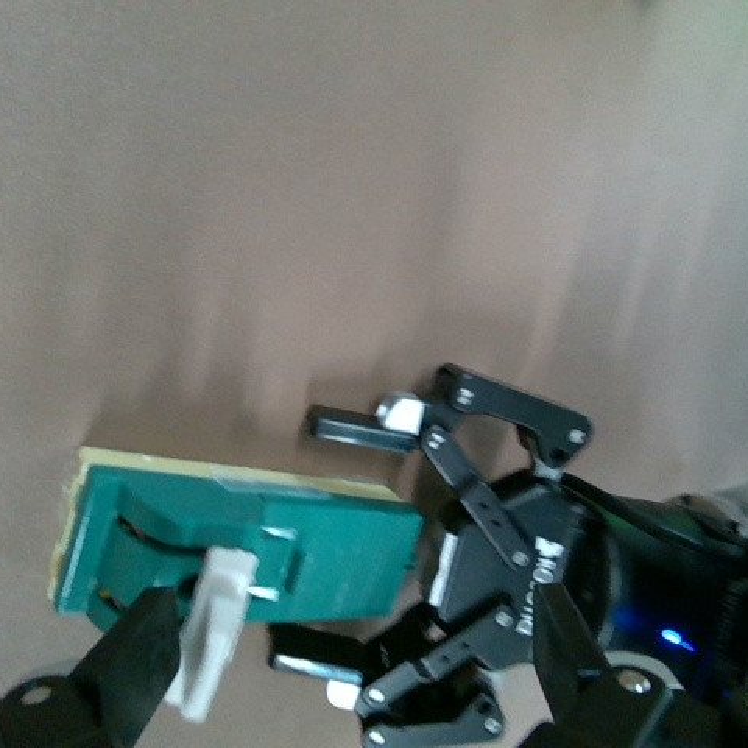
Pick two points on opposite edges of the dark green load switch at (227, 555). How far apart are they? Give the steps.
Physical size ≈ 12.0 cm
Edges: (61, 534), (406, 578)
Size in pixels = √((406 - 61)² + (578 - 534)²) = 348 px
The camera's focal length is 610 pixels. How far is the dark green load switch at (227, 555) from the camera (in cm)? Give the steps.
Depth = focal length · physical size / size in pixels = 610 · 12.0 / 348 = 21.0 cm
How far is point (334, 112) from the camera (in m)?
0.208
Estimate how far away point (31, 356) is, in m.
0.177
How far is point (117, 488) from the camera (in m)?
0.175
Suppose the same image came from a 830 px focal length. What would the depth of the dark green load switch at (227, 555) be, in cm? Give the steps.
Depth = focal length · physical size / size in pixels = 830 · 12.0 / 348 = 28.6 cm
